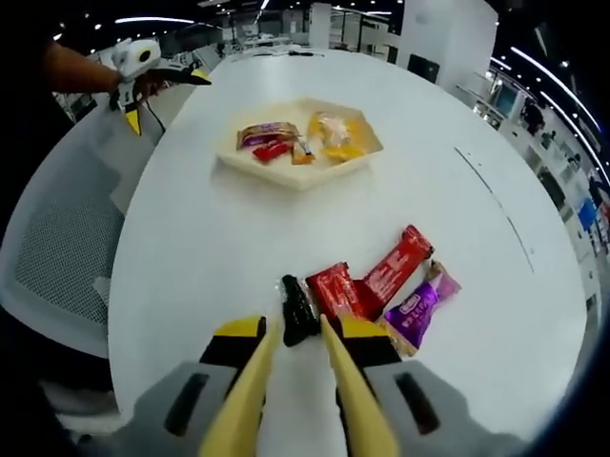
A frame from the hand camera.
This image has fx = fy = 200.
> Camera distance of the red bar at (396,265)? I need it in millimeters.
~153 millimeters
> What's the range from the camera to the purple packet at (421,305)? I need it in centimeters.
~13 centimeters
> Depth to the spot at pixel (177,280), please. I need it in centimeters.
~15 centimeters
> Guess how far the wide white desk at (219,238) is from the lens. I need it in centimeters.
~18 centimeters
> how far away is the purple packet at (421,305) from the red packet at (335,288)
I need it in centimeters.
~7 centimeters
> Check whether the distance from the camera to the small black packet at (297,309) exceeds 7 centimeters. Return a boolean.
true
